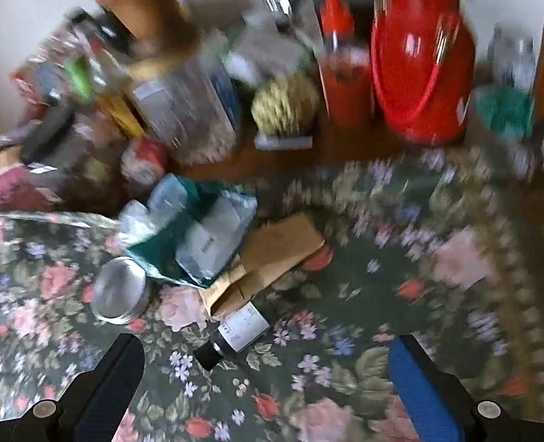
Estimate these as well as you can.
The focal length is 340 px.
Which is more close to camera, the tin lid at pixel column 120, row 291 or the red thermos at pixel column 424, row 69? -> The red thermos.
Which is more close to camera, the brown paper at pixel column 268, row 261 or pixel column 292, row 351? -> Pixel column 292, row 351.
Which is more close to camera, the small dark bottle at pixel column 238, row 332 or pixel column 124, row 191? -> The small dark bottle at pixel column 238, row 332.
